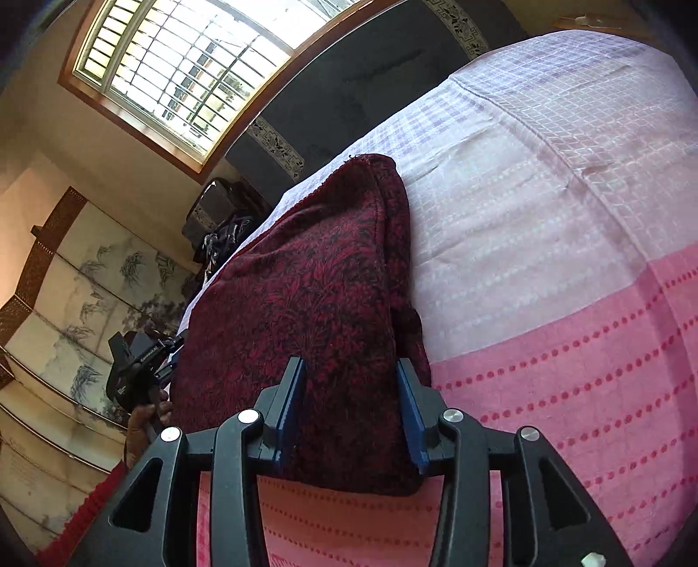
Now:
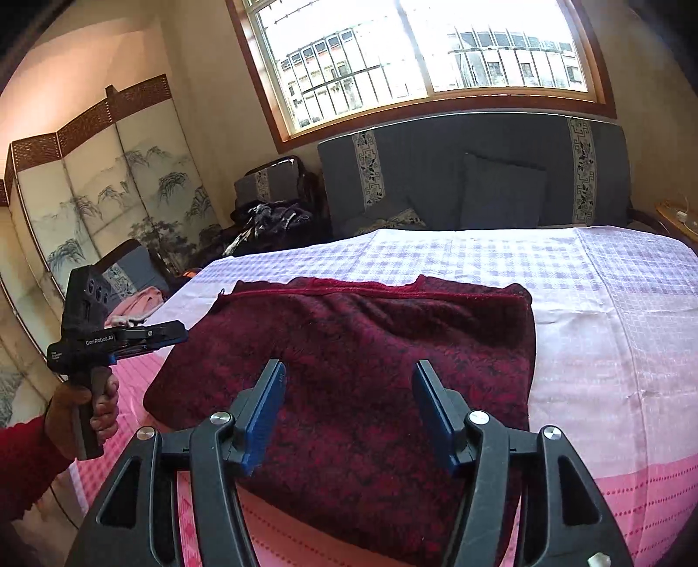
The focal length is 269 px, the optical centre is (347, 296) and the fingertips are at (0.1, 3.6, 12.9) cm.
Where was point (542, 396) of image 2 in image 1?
[436, 246]
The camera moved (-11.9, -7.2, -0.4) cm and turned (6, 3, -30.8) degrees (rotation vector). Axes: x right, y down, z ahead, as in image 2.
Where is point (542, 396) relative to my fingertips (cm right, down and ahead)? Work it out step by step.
Match in image 1: (436, 246)
Lens distortion: too large to triangulate
Depth by eye ≈ 18.1 cm
Right of the camera ≈ 17.4 cm
Down from the camera ≈ 8.9 cm
Offset = (right, down, depth) − fingertips = (17.4, 8.9, 18.1) − (0.1, 3.6, 12.9) = (17.3, 5.3, 5.2) cm
Between the fingers? no
